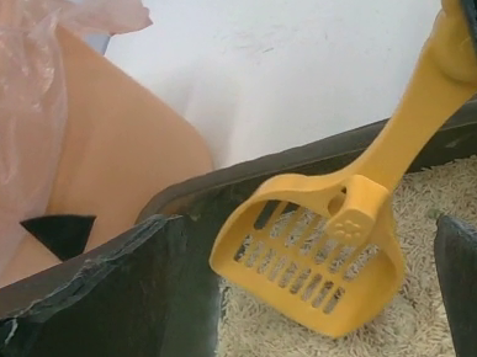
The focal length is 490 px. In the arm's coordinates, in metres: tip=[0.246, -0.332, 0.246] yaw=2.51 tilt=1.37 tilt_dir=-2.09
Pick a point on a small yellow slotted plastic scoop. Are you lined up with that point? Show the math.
Small yellow slotted plastic scoop: at (313, 281)
Going straight down, the gripper lands at: (463, 329)
Gap right in the image ~ -0.074 m
Gap up in the image ~ 0.024 m
Image right, in the arm's axes = (cos(yaw), sin(yaw)) = (cos(2.51), sin(2.51)) = (-0.807, 0.590)
Image up, in the arm's axes = (-sin(yaw), cos(yaw)) = (-0.590, -0.807)
Move = gap right * image right + gap up * image up = -0.074 * (-0.807, 0.590) + 0.024 * (-0.590, -0.807) = (0.046, -0.063) m
New position = tip + move = (0.246, -0.332) + (0.046, -0.063) = (0.292, -0.395) m
Distance to move = sqrt(0.046**2 + (-0.063)**2) = 0.078 m
Lined up (within 0.02 m)? 0.078 >= 0.02, so no
